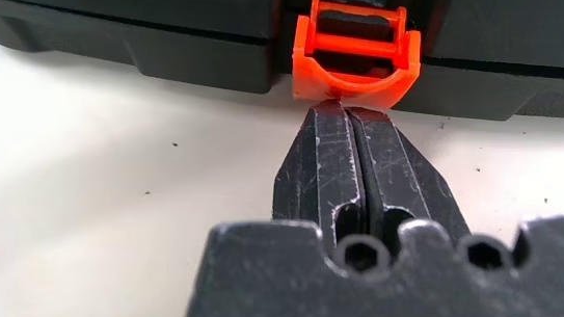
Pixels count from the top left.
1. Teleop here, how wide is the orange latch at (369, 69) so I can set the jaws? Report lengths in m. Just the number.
0.027
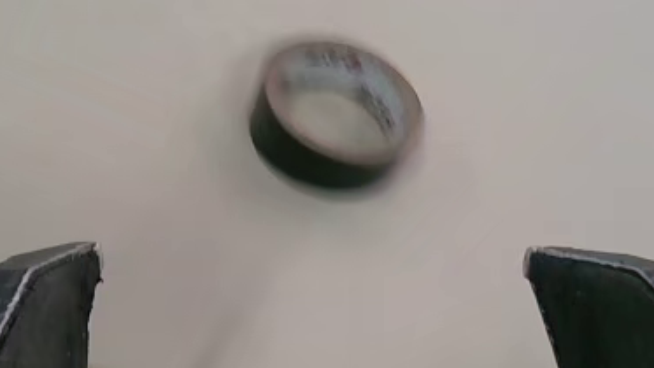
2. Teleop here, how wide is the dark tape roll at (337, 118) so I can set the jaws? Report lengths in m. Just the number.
0.052
